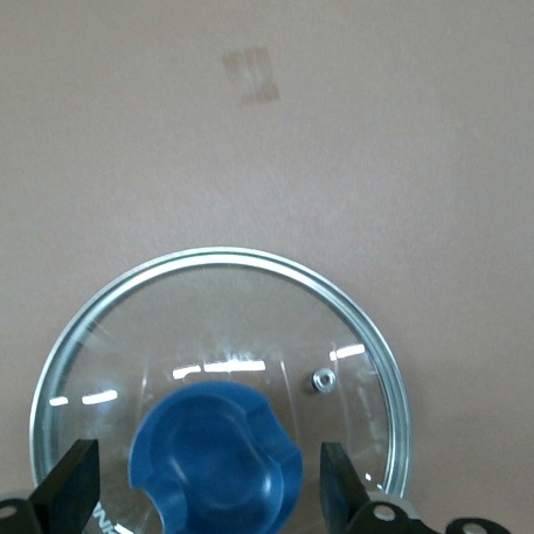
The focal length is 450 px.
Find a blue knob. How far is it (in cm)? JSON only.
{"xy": [217, 466], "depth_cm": 15.8}
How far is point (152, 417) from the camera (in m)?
0.160
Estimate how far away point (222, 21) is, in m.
0.224
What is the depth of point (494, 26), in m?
0.223
